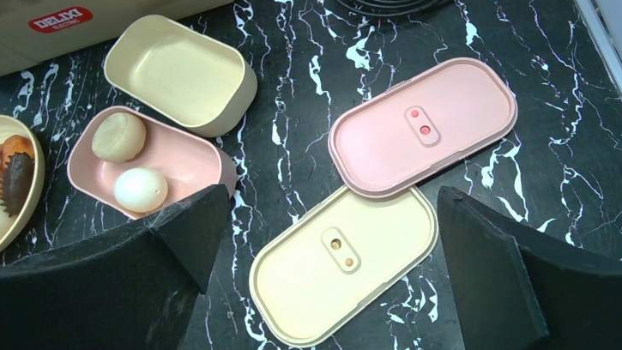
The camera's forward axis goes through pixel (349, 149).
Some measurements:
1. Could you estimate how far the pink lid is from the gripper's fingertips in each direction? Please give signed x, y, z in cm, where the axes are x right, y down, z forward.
[10.0, -5.1, 22.6]
